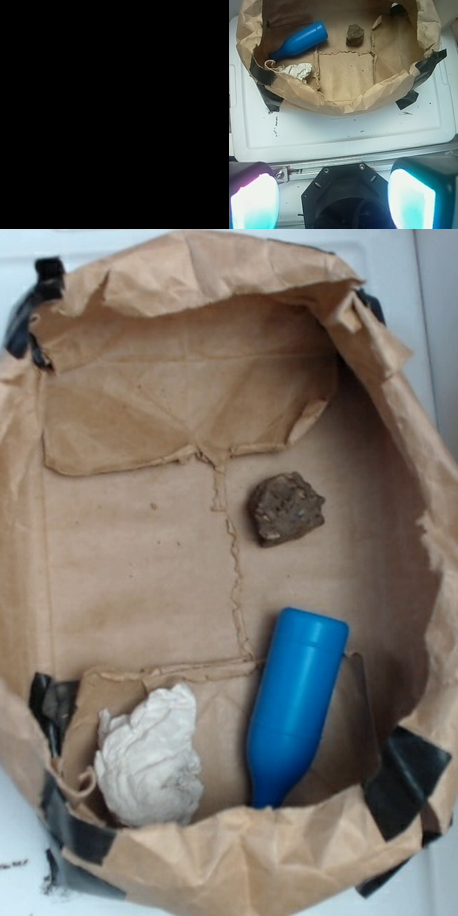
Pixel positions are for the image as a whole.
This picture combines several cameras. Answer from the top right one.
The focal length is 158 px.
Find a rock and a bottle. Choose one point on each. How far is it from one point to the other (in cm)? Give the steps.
Rock: at (355, 35), depth ≈ 27.4 cm
Bottle: at (297, 41), depth ≈ 26.5 cm
Offset across the image ≈ 10.3 cm
Depth offset = 27.4 - 26.5 = 0.9 cm
Straight-line distance = √(offset across the image² + depth offset²) = √(10.3² + 0.9²) = 10.3 cm
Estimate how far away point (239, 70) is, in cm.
29.3
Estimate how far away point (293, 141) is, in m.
0.284
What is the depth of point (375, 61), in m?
0.286
